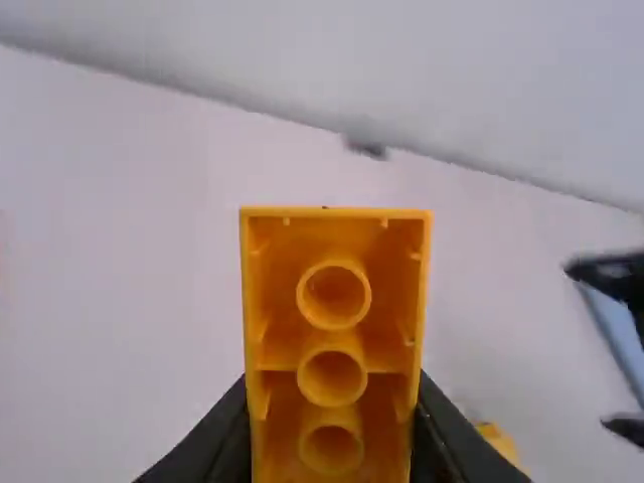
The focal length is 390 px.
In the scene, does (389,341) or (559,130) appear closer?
(389,341)

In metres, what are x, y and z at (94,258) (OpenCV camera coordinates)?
(-0.179, 0.010, 0.295)

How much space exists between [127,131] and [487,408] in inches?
17.77

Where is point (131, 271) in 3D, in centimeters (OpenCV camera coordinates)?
(-15.5, 2.0, 30.4)

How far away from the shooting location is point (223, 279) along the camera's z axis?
338mm

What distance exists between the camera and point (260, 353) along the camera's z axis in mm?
75

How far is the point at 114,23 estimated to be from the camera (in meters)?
0.372

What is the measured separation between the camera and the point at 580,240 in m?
0.715

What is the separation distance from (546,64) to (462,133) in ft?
0.455

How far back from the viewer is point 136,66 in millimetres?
413

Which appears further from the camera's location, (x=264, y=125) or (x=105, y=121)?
(x=264, y=125)

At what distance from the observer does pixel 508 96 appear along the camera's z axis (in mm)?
556

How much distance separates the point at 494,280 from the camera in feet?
1.720

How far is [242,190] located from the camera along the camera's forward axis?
397 millimetres

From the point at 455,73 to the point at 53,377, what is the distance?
52.3cm

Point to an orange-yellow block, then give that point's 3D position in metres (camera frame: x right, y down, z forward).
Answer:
(334,392), at (0.001, 0.028, 0.074)

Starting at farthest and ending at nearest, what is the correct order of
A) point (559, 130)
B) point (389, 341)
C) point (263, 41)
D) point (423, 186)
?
point (559, 130) → point (423, 186) → point (263, 41) → point (389, 341)

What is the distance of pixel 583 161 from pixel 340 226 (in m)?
0.830
